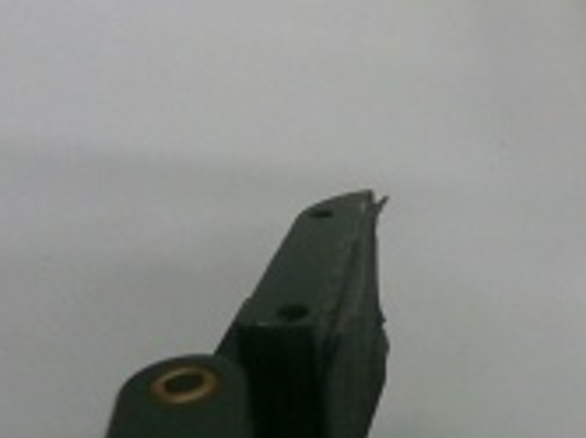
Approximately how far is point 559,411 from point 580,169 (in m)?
0.07

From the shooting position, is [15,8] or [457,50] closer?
[15,8]

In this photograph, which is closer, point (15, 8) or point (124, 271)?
point (124, 271)

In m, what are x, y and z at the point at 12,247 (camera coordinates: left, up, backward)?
(0.045, -0.004, -0.139)

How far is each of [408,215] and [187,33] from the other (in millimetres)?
66

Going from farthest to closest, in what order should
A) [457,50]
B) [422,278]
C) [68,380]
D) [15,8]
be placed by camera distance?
[457,50]
[15,8]
[422,278]
[68,380]

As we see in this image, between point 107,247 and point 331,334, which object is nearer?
point 331,334

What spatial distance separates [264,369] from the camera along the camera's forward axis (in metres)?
0.07

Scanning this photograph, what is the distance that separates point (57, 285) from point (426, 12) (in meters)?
0.12

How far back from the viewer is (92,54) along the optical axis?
6.67 inches

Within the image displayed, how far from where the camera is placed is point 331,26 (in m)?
0.19

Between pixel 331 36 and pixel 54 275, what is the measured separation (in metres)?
0.09

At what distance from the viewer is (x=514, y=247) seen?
0.16 m

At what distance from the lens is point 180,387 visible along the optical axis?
71mm

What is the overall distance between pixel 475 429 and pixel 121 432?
8.5cm

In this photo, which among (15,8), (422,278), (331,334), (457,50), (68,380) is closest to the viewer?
(331,334)

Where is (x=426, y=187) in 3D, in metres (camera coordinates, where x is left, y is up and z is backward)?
(-0.029, 0.007, -0.165)

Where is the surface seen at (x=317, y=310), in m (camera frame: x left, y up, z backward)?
(-0.003, -0.009, -0.073)

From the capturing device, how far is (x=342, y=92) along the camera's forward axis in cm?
17.9

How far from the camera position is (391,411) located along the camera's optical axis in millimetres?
132

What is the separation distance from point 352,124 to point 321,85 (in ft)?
0.04

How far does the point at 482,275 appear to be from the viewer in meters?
0.15

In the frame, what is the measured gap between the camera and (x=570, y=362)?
0.15 meters
